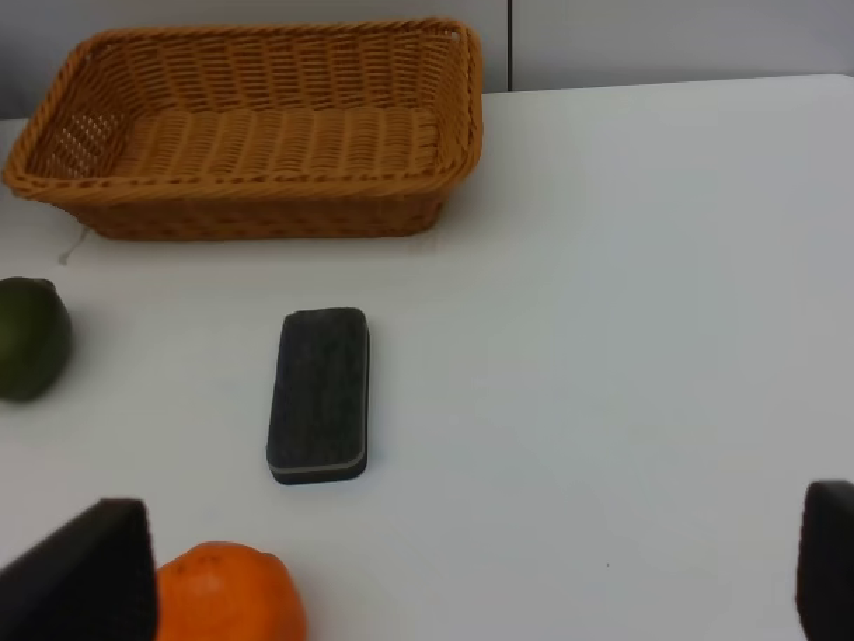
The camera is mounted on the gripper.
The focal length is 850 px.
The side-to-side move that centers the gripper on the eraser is 64 millimeters to the left.
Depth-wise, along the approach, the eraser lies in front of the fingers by 302 millimeters.
